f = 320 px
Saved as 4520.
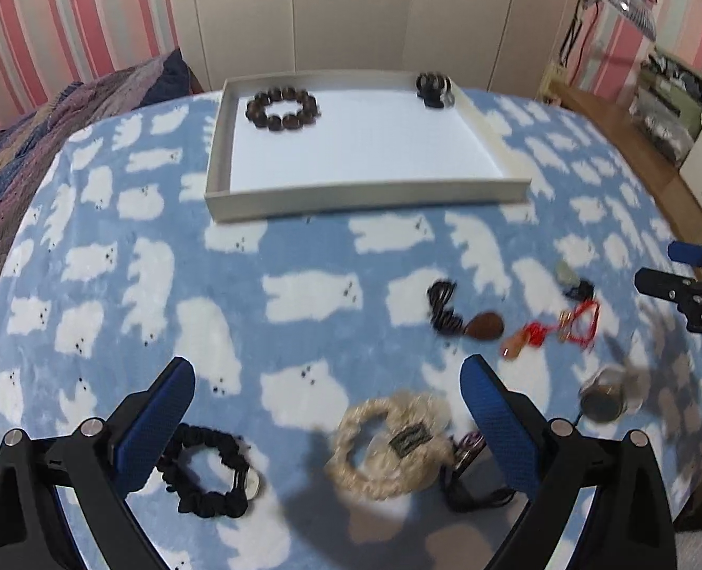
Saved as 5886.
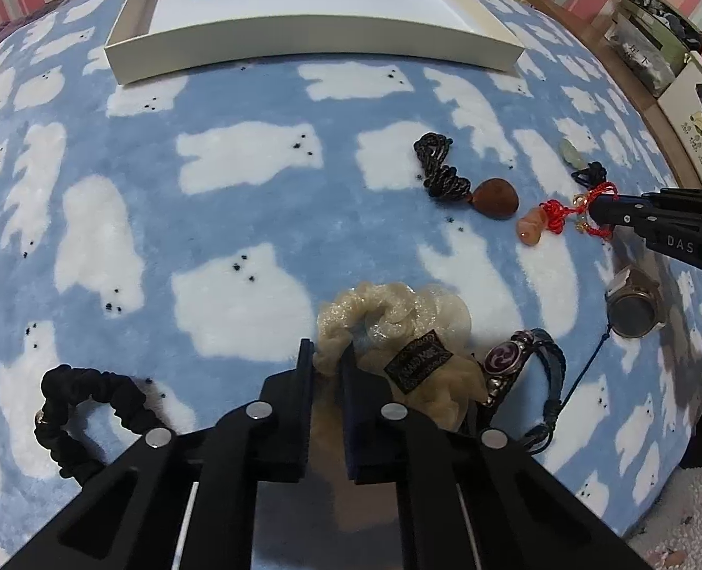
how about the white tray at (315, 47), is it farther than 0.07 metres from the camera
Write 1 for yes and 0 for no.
1
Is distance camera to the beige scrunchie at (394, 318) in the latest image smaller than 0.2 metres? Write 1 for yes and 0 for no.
1
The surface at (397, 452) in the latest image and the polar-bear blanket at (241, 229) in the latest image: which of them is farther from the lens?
the polar-bear blanket at (241, 229) in the latest image
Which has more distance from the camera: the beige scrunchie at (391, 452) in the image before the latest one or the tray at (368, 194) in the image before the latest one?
the tray
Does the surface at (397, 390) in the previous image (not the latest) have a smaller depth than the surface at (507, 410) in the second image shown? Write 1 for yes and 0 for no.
0
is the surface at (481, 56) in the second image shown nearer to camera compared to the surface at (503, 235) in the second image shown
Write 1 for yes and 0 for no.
0
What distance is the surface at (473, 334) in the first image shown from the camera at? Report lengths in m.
0.240 metres
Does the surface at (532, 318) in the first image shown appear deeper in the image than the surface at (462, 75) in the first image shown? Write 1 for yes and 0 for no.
0
